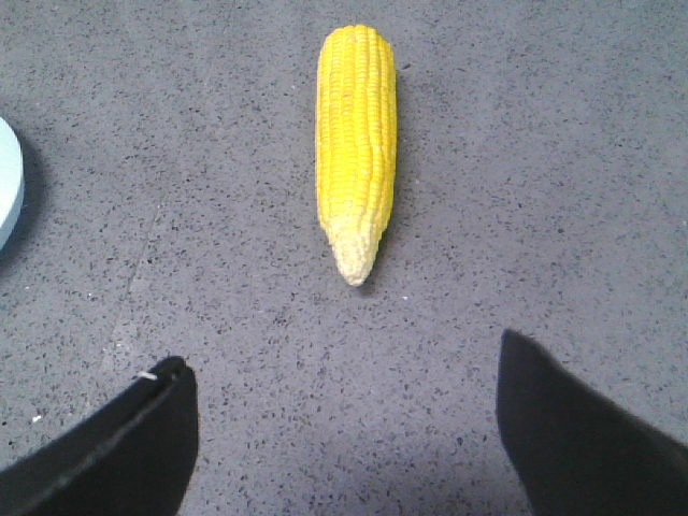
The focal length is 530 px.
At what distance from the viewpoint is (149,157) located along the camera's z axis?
1.118 ft

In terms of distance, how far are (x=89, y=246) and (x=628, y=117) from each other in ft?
1.164

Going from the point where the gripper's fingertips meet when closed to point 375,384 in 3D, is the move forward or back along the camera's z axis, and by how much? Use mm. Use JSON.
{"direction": "forward", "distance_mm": 141}

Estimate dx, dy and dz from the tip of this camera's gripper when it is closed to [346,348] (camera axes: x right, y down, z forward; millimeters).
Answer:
(0, 20, 151)

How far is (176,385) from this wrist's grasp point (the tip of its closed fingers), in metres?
0.038

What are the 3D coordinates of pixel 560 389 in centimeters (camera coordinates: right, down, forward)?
(3.8, 2.5, 9.2)

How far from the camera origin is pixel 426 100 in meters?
0.373

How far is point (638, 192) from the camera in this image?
32.6cm

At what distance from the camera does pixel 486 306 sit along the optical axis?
0.281 metres

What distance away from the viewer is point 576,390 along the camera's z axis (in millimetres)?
92

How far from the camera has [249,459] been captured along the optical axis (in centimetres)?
23.8

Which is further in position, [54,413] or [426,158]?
[426,158]

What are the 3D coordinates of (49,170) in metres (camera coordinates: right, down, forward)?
(-0.181, -0.047, 0.333)

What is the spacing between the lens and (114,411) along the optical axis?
0.292ft

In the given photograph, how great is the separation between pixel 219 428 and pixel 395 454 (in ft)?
0.265

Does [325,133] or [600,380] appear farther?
[325,133]

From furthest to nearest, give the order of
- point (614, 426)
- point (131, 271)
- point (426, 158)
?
point (426, 158)
point (131, 271)
point (614, 426)

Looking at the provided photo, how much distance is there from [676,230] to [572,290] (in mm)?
81

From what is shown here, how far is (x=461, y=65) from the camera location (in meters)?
0.396

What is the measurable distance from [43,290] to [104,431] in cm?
23.6

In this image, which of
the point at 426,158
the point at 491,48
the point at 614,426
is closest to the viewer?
the point at 614,426

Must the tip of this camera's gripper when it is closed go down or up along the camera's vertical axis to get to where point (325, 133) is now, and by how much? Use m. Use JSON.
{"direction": "up", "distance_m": 0.095}

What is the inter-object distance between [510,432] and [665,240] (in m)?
0.250

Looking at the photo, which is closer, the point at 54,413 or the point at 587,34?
the point at 54,413

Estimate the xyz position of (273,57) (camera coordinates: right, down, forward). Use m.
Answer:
(-0.050, -0.141, 0.400)

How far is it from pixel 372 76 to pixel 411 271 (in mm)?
119

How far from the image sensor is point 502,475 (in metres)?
0.235
